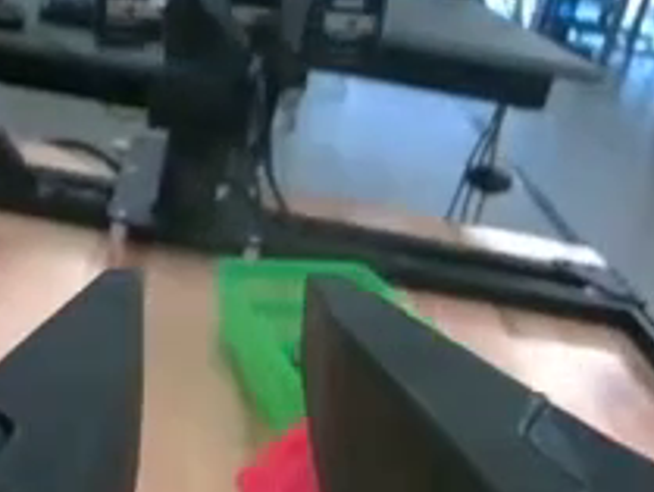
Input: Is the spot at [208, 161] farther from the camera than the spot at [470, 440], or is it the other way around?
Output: the spot at [208, 161]
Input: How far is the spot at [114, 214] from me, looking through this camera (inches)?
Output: 31.0 in
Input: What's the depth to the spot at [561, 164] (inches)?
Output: 184.4 in
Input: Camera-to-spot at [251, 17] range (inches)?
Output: 25.0 in
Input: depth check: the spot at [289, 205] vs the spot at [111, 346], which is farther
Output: the spot at [289, 205]
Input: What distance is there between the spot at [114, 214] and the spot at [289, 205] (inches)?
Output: 8.5 in
